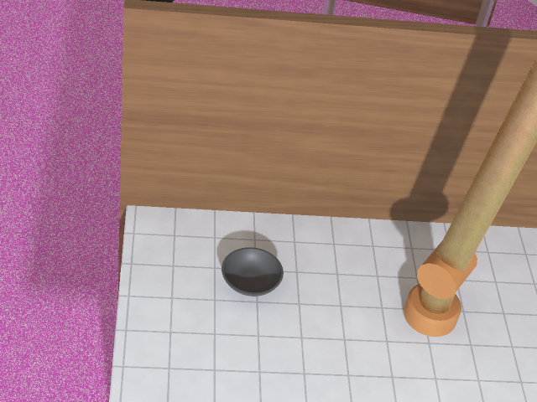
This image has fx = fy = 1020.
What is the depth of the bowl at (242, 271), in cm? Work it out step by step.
True size ≈ 8.7 cm
Edges: (221, 271), (283, 271)
Size in pixels = 283 - 221 = 62 px
Distance = focal length · true size / size in pixels = 1020 · 8.7 / 62 = 143.1 cm
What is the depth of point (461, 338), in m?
1.421
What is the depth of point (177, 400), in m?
1.294
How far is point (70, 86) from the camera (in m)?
3.087
